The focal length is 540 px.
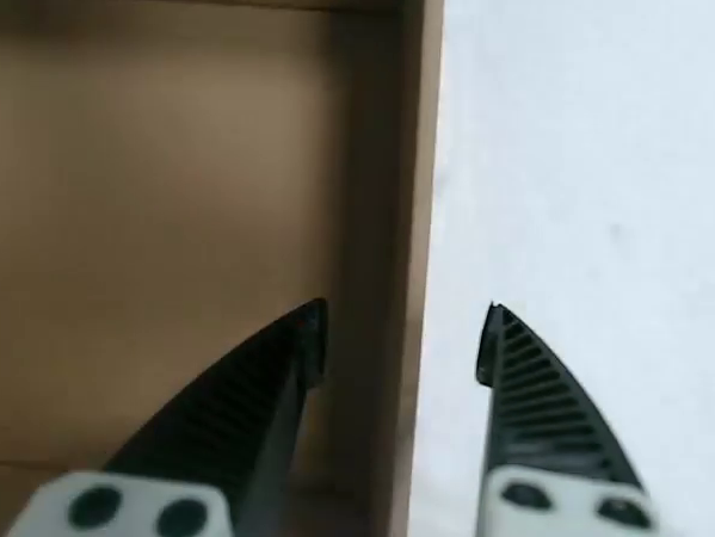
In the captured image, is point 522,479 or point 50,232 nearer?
point 522,479

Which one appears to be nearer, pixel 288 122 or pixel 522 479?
pixel 522 479

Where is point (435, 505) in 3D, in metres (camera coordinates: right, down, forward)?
(0.027, 0.084, 0.191)

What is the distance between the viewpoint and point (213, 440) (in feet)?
0.294

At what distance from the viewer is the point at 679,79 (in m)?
0.199

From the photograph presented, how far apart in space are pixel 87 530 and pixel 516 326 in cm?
8.9

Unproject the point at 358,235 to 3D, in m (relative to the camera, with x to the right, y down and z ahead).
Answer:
(0.000, -0.012, 0.189)

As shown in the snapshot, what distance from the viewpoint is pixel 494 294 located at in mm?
194

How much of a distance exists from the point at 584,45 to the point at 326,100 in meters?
0.098

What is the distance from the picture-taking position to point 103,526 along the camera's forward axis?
0.228 ft

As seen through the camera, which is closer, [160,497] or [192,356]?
[160,497]

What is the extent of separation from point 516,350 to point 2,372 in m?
0.171

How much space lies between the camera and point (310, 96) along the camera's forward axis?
0.608ft

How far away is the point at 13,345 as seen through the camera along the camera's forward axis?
0.185 metres

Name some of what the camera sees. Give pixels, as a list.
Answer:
- box (420, 155)

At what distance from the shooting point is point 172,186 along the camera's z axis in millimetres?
185

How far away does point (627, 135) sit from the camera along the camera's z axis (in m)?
0.197

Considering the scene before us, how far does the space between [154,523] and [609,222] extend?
17.8 cm
